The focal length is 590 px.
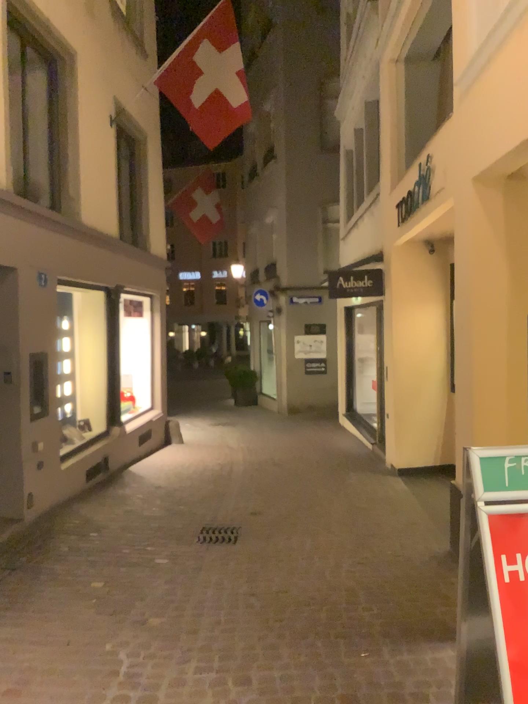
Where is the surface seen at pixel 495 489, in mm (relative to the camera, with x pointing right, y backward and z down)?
(802, -2041, 502)

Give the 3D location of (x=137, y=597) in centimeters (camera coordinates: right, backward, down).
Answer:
(-81, -380, 162)

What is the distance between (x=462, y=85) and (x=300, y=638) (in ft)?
12.2

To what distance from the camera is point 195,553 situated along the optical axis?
4.61m

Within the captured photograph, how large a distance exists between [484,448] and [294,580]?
234cm

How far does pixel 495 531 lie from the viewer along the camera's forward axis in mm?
2029

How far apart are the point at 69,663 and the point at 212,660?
728 mm

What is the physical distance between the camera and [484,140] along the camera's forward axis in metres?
3.59

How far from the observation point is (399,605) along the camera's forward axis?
3.56 metres

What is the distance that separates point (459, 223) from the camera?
13.7ft

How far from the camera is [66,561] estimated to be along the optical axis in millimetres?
4426

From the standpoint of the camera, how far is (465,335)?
13.9 feet

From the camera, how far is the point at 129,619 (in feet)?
11.5

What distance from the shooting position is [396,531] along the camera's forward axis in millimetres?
4945

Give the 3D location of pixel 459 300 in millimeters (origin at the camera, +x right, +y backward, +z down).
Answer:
(1412, -4246, -320)
